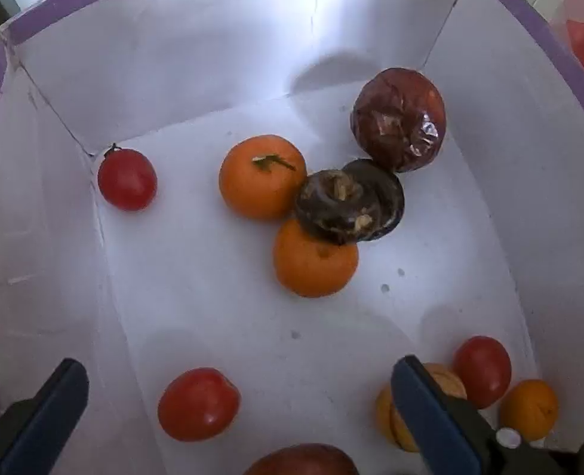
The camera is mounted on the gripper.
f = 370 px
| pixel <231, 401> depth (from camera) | 17.0 centimetres |
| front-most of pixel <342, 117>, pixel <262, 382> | pixel <262, 382> |
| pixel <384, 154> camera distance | 19.5 centimetres |
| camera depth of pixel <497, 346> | 18.7 centimetres |
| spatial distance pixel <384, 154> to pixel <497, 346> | 12.9 centimetres |
